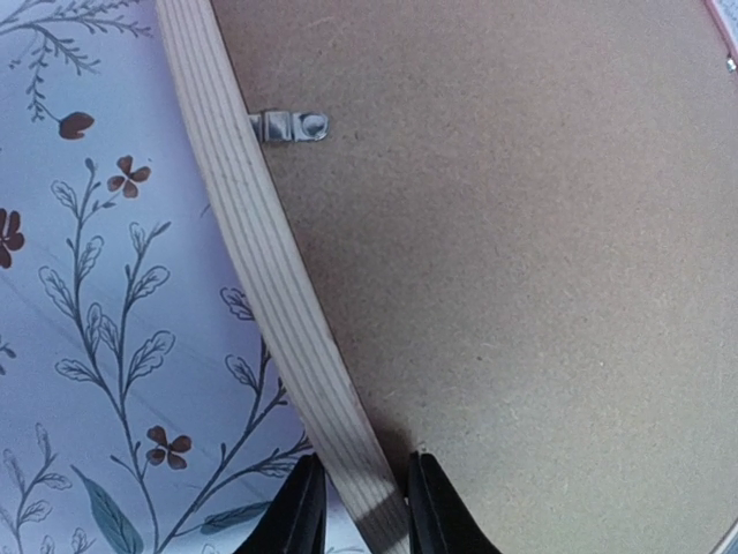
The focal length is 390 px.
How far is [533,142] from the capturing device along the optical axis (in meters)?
0.107

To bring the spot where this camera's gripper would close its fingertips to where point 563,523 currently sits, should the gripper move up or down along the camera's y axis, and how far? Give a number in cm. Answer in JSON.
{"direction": "down", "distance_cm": 3.8}

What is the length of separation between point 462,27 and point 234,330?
0.113m

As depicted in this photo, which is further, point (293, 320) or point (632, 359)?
point (632, 359)

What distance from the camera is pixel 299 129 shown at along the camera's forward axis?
9.2cm

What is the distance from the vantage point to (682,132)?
128mm

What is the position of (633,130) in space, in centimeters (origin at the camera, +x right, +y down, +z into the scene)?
(10.2, -5.3, 11.9)

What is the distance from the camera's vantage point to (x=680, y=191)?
0.125 meters

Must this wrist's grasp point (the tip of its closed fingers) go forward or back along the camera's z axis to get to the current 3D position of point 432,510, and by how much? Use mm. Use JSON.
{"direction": "back", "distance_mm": 28}

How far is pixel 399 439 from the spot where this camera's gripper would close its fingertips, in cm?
1.2

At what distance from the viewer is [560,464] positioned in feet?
0.353

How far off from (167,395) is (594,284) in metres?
0.131

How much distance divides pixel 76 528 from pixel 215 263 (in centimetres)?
10.0

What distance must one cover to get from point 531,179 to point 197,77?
9.5 cm

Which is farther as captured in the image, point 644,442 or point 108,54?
point 644,442

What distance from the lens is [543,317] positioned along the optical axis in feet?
0.348

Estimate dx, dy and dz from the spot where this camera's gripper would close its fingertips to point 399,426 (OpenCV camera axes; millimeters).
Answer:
(9, -12, 3)

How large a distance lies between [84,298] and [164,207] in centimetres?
3.4

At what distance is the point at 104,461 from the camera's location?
0.087 m

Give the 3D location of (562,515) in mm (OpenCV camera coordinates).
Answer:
(69, 85, 108)

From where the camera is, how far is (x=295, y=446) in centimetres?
10.1

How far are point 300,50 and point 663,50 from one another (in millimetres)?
172

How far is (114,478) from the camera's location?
0.288ft

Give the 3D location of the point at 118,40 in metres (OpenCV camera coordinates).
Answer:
(-0.076, -0.071, 0.090)

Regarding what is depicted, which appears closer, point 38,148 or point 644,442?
point 38,148
